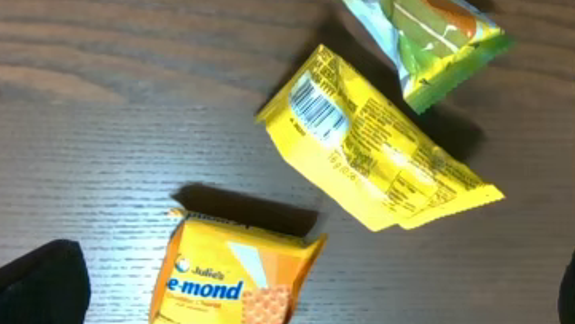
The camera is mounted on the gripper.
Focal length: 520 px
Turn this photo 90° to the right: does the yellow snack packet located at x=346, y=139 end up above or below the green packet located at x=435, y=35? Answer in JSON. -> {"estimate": "above"}
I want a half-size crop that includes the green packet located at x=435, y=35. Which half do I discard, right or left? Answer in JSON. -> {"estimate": "left"}
